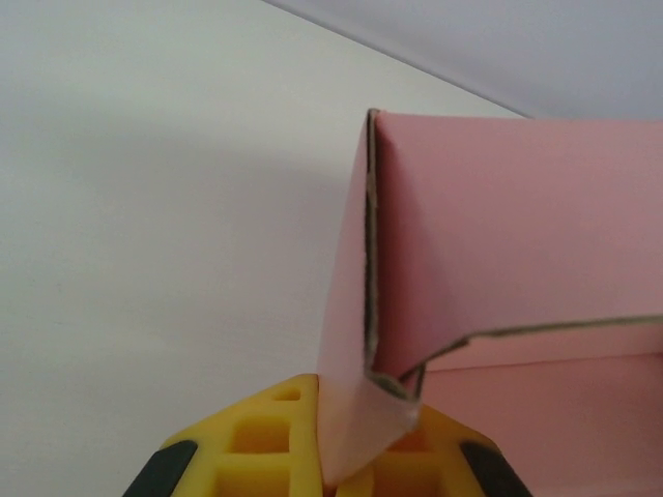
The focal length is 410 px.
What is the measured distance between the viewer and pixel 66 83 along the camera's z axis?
0.278 metres

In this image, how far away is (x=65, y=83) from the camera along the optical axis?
0.277 metres

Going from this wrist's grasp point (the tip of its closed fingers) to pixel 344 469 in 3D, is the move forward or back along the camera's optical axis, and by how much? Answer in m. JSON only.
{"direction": "back", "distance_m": 0.036}

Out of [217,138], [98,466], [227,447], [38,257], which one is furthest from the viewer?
[217,138]

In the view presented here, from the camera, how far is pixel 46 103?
0.264m

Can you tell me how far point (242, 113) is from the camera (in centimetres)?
33.2

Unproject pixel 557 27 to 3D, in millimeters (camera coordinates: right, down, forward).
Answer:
(278, -267, 485)

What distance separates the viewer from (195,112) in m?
0.312

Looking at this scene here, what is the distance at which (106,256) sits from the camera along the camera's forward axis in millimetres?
233

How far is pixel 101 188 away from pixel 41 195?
0.102ft

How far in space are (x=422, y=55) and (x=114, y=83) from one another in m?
0.376

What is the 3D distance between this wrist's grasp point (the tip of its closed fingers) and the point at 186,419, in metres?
0.150

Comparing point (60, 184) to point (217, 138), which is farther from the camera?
point (217, 138)

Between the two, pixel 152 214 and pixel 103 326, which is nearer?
pixel 103 326

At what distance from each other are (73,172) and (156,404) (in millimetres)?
151

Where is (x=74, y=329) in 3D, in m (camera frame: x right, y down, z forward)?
(-0.132, 0.042, 0.209)

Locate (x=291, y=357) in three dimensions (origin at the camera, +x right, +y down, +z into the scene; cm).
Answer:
(-2.2, 6.7, 25.0)

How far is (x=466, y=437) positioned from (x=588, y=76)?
2.077 ft

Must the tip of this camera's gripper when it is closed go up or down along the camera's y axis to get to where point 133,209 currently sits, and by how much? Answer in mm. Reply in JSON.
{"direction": "up", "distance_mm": 59}

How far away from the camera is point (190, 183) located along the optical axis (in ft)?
0.918

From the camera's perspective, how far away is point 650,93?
0.558 m

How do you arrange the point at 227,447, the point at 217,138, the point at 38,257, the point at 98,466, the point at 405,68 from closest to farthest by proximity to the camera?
the point at 227,447
the point at 98,466
the point at 38,257
the point at 217,138
the point at 405,68

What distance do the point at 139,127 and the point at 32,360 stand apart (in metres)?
0.166

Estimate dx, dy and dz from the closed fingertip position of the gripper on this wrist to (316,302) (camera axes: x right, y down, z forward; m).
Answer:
(-0.010, 0.002, 0.183)

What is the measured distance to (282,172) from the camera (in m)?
0.319

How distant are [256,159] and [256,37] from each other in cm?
15.2

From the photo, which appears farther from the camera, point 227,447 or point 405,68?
point 405,68
